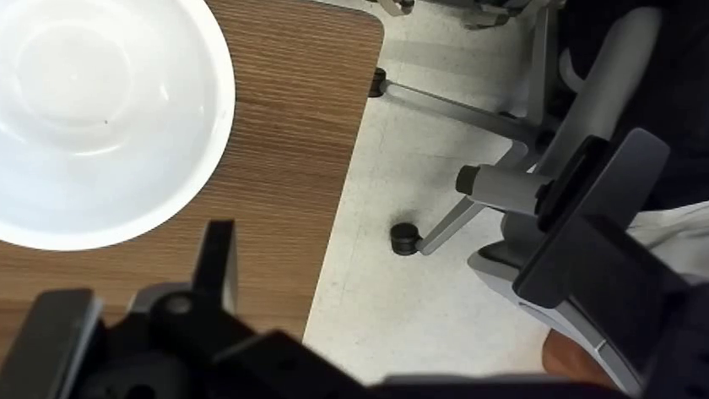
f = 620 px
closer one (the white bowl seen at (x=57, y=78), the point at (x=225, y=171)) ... the white bowl seen at (x=57, y=78)
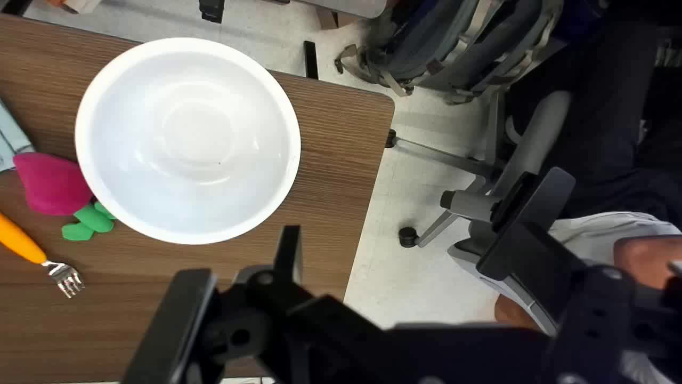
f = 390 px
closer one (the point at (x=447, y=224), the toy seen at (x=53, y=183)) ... the toy seen at (x=53, y=183)
